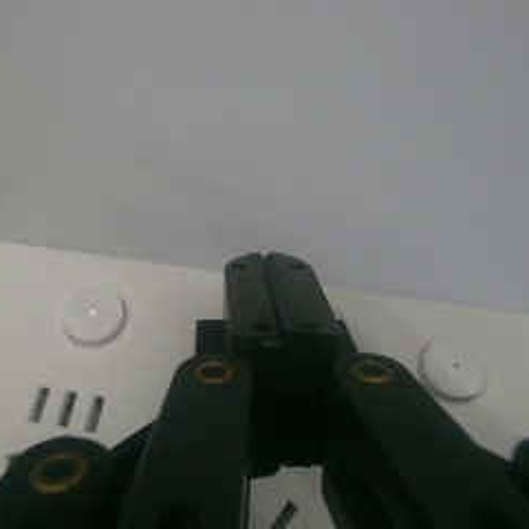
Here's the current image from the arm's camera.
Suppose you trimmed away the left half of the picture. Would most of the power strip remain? No
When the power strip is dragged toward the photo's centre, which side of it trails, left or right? Left
